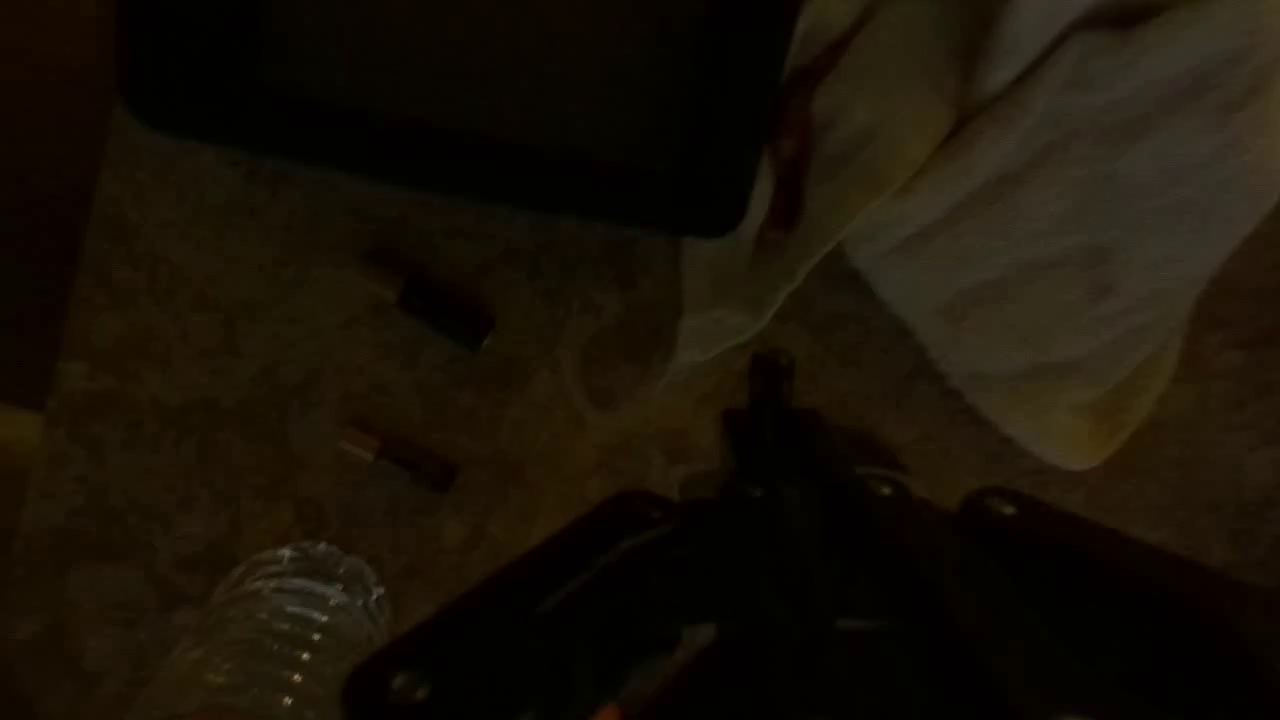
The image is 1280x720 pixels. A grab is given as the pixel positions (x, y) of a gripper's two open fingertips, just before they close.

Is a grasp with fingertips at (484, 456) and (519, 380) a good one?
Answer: No

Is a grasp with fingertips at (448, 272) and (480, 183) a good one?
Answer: No

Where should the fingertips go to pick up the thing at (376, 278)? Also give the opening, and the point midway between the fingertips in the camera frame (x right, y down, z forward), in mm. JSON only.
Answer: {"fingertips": [[406, 345], [448, 264]], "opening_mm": 33, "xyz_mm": [-77, -21, 260]}

